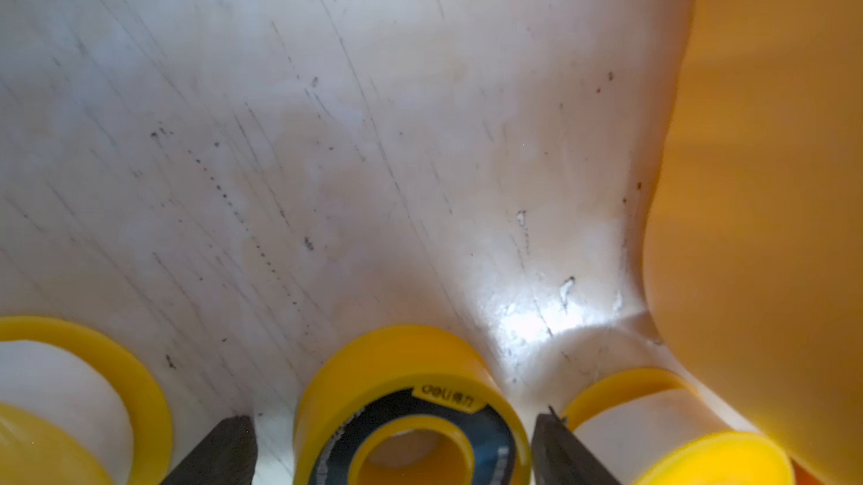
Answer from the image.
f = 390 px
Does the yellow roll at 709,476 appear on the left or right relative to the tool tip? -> That's right.
